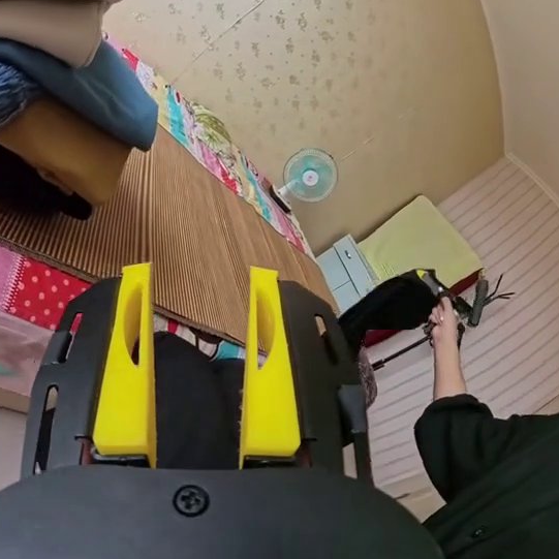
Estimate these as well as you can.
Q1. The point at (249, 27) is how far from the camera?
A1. ~133.4 cm

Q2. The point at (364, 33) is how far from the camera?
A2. ~153.7 cm

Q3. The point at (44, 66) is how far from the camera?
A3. ~17.2 cm

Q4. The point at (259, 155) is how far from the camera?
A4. ~201.5 cm

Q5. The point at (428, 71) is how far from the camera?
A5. ~186.8 cm

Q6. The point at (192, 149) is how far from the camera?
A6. ~113.2 cm

